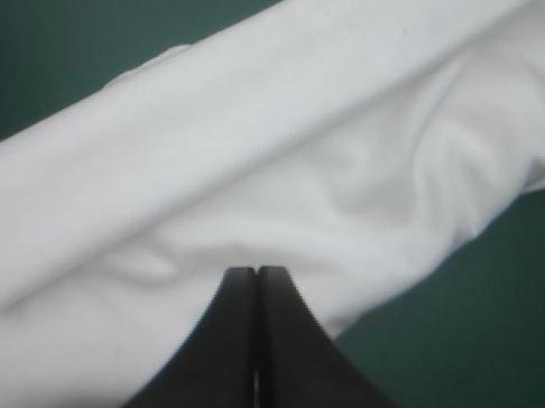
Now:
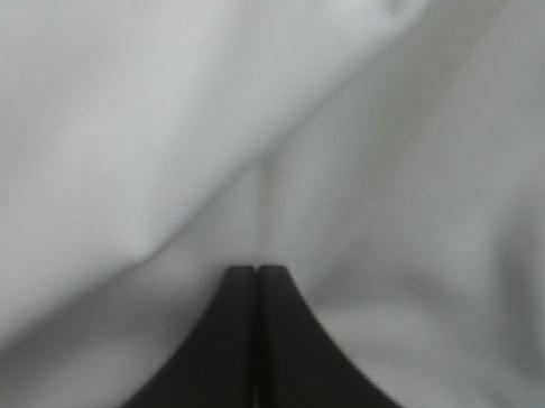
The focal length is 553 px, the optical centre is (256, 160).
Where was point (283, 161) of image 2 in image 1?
[335, 144]
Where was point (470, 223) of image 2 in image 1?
[431, 189]
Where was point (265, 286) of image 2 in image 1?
on the gripper
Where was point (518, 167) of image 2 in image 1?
[458, 165]
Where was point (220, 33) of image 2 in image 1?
[312, 77]
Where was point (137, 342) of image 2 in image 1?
[257, 221]
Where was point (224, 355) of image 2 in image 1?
on the gripper
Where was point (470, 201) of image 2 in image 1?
[432, 178]
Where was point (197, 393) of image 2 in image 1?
on the gripper
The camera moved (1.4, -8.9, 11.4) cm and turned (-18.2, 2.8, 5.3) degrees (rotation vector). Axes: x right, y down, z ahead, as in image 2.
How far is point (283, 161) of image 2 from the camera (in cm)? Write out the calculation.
In image 1: (335, 144)
Lens distortion: small
With the camera's turn undone = (335, 144) rotated by (18.2, -2.8, -5.3) degrees = (301, -45)
Shift in y = -45 − 161 = -206 px
Pixels from centre = -45 − 160 = -205 px
Depth = (focal length × move down − pixels from centre × move ahead) / shift = (553 × (-8.9) − (-205) × 11.4) / (-206) = (-4921.7 − (-2337)) / (-206) = -2584.7 / (-206) = 12.5 cm
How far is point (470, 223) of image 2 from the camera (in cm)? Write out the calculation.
In image 1: (431, 189)
Lens distortion: small
With the camera's turn undone = (431, 189) rotated by (18.2, -2.8, -5.3) degrees = (401, -5)
Shift in y = -5 − 223 = -228 px
Pixels from centre = -5 − 160 = -165 px
Depth = (focal length × move down − pixels from centre × move ahead) / shift = (553 × (-8.9) − (-165) × 11.4) / (-228) = (-4921.7 − (-1881)) / (-228) = -3040.7 / (-228) = 13.3 cm
